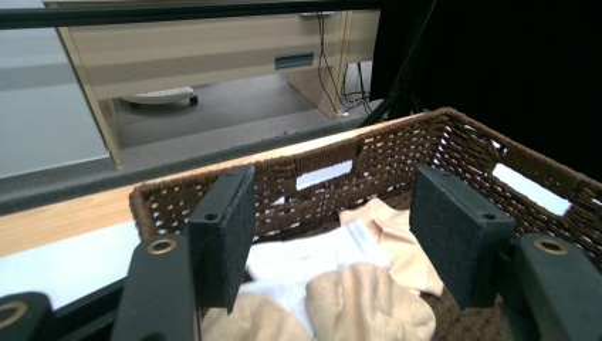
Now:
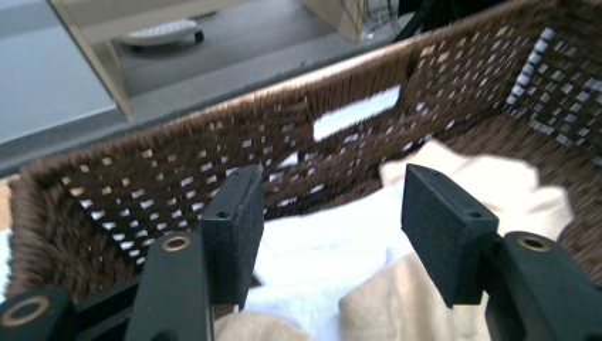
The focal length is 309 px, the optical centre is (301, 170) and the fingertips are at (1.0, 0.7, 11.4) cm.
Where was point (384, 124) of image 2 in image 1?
[341, 183]
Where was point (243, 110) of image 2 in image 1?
[257, 166]
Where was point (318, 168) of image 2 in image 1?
[297, 208]
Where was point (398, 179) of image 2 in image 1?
[350, 222]
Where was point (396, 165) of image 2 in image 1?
[351, 212]
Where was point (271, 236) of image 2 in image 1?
[262, 252]
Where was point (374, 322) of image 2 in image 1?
[326, 296]
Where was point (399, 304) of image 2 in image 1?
[343, 290]
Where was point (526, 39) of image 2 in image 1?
[433, 137]
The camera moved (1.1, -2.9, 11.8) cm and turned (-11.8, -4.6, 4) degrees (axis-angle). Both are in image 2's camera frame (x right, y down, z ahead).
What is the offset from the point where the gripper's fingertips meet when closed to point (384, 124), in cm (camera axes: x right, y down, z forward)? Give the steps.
In image 1: (341, 183)
Lens distortion: small
Without the rotation = (341, 183) rotated by (11.8, 4.6, -4) degrees = (366, 115)
Shift in x = 366 - 384 = -18 px
Pixels from centre = 366 - 301 = 65 px
Depth = (focal length · move right - pixels from centre · move ahead) / shift = (309 · 1.1 - 65 · 11.8) / (-18) = (339.9 - 767) / (-18) = -427.1 / (-18) = 23.7 cm
Right of the camera = (x - centre x) · depth / focal length = (384 - 301) · 23.7 / 309 = 6.4 cm
Down from the camera = (y - centre y) · depth / focal length = (124 - 170) · 23.7 / 309 = -3.5 cm
From the fingertips = (right, down, depth) - fingertips = (6.4, -3.5, 23.7) - (1.0, 0.7, 11.4) = (5.4, -4.2, 12.3) cm
Between the fingers? no
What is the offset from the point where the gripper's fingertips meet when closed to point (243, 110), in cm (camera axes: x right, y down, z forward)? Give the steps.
In image 1: (257, 166)
Lens distortion: small
Without the rotation = (257, 166) rotated by (11.8, 4.6, -4) degrees = (279, 104)
Shift in x = 279 - 243 = 36 px
Pixels from centre = 279 - 301 = -22 px
Depth = (focal length · move right - pixels from centre · move ahead) / shift = (309 · 1.1 - (-22) · 11.8) / 36 = (339.9 - (-259.6)) / 36 = 599.5 / 36 = 16.7 cm
Right of the camera = (x - centre x) · depth / focal length = (243 - 301) · 16.7 / 309 = -3.1 cm
Down from the camera = (y - centre y) · depth / focal length = (110 - 170) · 16.7 / 309 = -3.2 cm
From the fingertips = (right, down, depth) - fingertips = (-3.1, -3.2, 16.7) - (1.0, 0.7, 11.4) = (-4.1, -3.9, 5.3) cm
Between the fingers? no
